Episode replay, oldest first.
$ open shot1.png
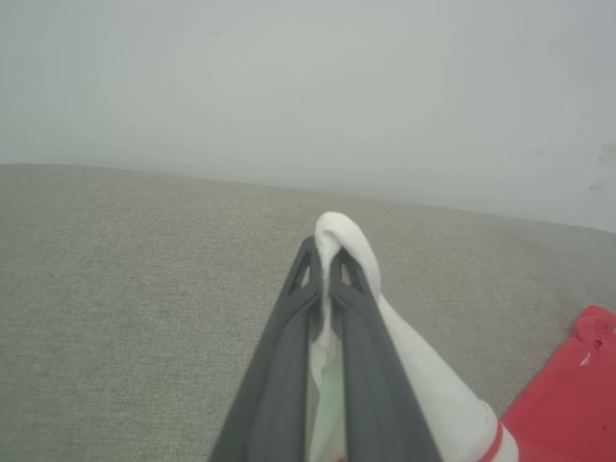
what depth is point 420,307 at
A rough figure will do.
I'd estimate 29 cm.
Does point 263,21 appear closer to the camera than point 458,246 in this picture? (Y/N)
N.
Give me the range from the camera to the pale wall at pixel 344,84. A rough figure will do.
The pale wall at pixel 344,84 sits about 54 cm away.
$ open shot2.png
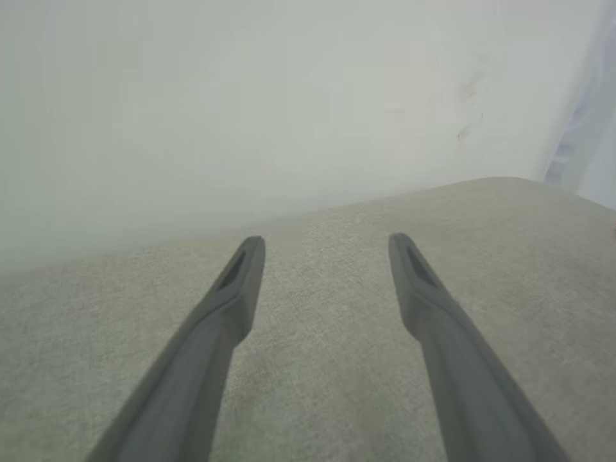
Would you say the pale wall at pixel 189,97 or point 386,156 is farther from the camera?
Point 386,156 sits farther back.
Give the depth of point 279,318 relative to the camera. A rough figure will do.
Close to 20 cm.
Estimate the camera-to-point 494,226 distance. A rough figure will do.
Somewhere near 32 cm.
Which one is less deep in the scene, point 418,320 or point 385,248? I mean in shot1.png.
Looks like point 418,320.
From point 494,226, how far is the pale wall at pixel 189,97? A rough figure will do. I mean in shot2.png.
Approximately 39 cm.
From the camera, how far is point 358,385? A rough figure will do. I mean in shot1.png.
It's about 6 cm away.
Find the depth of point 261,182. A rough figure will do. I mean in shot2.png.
It's roughly 49 cm from the lens.
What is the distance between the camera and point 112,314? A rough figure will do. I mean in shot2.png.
It's 21 cm away.
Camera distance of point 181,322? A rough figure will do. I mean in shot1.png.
25 cm.
